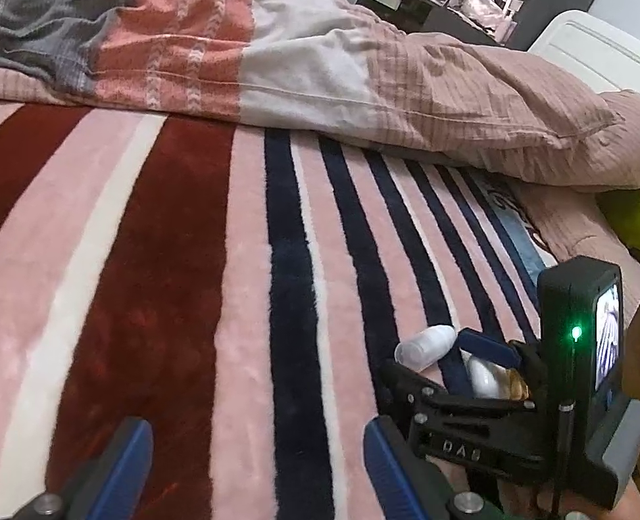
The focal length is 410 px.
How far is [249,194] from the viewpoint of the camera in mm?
334

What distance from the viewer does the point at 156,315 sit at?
0.208 m

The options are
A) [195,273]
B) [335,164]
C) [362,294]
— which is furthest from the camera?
[335,164]

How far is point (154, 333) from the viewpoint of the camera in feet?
0.655

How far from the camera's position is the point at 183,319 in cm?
21.6

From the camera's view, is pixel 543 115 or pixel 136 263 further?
pixel 543 115

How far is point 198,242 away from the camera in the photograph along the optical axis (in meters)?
0.265

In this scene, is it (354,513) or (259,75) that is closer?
(354,513)

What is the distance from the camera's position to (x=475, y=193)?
61.7 centimetres

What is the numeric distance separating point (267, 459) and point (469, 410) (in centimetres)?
11.4

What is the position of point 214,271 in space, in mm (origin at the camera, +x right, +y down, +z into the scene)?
(-68, 7, 253)

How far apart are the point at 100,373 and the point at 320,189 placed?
27.8 cm

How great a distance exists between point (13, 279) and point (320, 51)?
1.300 ft

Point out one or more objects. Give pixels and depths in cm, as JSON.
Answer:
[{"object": "white bottle", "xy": [423, 345], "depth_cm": 27.1}, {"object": "rumpled duvet", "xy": [195, 38], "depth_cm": 36.7}]

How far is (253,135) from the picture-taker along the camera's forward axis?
1.386 feet

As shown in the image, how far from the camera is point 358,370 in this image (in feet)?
0.815

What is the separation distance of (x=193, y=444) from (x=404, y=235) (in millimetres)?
298

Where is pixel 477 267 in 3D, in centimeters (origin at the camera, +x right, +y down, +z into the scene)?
(17.8, 0.4, 43.3)
